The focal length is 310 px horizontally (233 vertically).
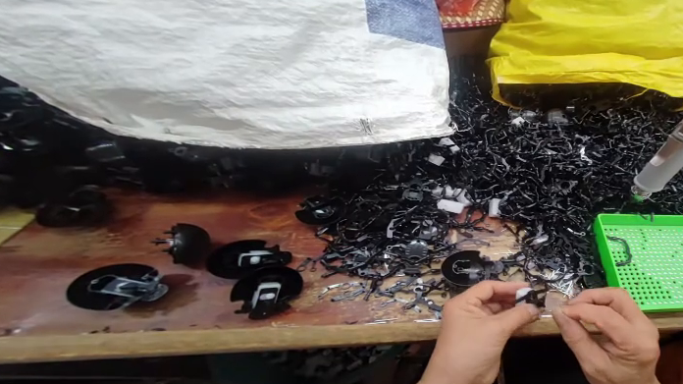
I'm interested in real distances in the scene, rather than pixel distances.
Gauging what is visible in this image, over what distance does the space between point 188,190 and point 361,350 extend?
1.729ft

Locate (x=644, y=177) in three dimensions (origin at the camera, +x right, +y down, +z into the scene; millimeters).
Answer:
(295, -24, 235)

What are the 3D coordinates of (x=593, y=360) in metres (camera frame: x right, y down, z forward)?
(0.150, 0.153, 0.158)

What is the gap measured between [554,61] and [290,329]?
48.7cm

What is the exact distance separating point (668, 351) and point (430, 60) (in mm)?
947

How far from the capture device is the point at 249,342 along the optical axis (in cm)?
34.5

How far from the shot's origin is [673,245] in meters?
0.24

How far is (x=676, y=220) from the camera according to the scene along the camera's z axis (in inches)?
9.80

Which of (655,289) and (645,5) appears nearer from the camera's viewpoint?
(655,289)

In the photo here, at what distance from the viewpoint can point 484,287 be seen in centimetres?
24.5

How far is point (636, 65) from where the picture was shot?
0.973ft

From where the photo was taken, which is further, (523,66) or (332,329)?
(523,66)

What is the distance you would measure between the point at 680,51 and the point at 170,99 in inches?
23.26

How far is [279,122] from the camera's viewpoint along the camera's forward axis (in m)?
0.37

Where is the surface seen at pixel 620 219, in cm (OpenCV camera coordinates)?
(29.7, 4.2, 26.9)

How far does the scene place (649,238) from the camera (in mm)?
261

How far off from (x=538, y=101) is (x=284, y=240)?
0.41 m

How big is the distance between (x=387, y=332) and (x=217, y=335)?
142 mm

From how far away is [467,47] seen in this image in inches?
21.29

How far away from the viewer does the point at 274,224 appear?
1.474 feet
